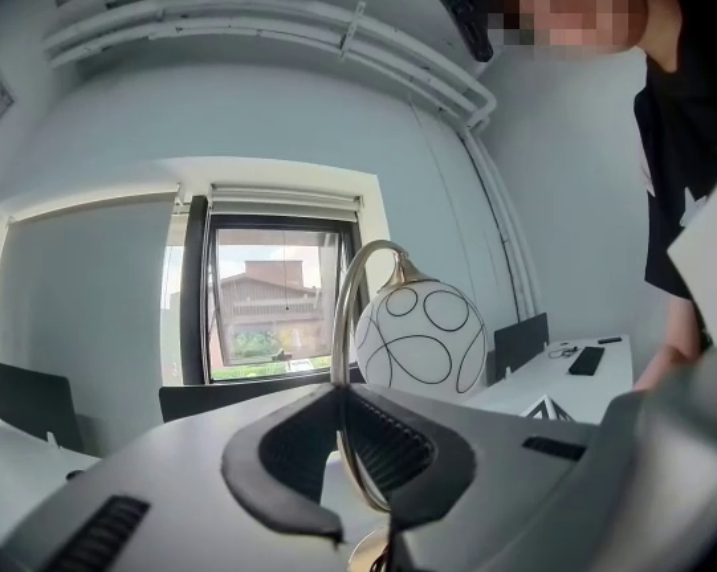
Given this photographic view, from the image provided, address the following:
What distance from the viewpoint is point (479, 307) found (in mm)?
992

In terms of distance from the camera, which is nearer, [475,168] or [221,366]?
[221,366]

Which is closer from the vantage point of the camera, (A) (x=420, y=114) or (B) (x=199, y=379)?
(B) (x=199, y=379)

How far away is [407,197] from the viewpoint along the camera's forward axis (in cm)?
89.7

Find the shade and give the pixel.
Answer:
[420,336]

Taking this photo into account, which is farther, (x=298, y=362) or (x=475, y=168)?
(x=475, y=168)

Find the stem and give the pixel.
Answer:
(343, 346)

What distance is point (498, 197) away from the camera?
1.321m

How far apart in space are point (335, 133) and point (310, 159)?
255 mm

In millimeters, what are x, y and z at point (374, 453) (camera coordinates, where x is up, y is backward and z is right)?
(-80, -79, 9)

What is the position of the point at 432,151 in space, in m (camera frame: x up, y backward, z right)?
(0.890, -1.162, 0.506)

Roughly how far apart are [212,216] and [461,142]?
2.004 m

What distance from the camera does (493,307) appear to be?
1.070m

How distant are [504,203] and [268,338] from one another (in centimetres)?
194.7

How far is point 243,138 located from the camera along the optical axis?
1.955ft

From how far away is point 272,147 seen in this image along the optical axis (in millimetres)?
640

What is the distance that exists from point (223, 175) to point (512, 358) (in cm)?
155.5

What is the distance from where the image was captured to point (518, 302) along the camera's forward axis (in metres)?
1.221

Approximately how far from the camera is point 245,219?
811 mm
